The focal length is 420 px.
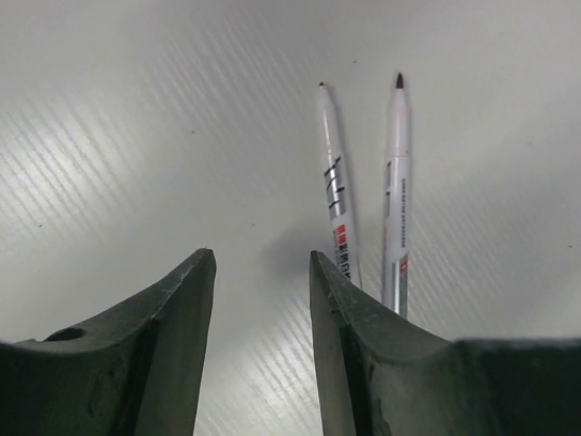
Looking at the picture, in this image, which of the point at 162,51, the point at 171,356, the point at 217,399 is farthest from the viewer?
the point at 217,399

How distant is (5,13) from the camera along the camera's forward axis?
6.97 inches

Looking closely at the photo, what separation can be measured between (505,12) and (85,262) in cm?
21.9

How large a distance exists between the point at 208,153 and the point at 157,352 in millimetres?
121

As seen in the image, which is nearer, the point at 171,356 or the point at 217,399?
the point at 171,356

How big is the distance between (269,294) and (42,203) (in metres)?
0.113

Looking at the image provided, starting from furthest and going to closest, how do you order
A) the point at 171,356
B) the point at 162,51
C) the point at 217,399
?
the point at 217,399 → the point at 162,51 → the point at 171,356

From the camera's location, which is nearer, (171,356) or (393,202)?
(171,356)

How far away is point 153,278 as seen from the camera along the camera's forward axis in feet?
0.634

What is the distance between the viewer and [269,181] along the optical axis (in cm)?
18.9

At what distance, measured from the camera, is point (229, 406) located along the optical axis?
20.2cm

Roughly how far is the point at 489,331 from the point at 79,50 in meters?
0.228

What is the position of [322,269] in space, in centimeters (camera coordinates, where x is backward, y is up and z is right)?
(-12.0, -1.5, 0.9)

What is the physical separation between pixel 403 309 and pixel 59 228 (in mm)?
162

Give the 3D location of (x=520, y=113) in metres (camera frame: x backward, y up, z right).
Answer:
(-0.187, 0.047, 0.103)

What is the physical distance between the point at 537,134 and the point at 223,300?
161 mm

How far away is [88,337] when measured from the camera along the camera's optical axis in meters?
0.073

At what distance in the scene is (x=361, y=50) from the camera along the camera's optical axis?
18.2 cm

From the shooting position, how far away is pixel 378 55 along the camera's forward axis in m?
0.183

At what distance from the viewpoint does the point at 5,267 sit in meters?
0.191

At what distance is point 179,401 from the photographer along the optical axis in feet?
0.320

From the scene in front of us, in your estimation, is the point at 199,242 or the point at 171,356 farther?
the point at 199,242

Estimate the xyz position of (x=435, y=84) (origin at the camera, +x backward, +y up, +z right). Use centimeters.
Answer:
(-18.5, 5.9, 6.4)
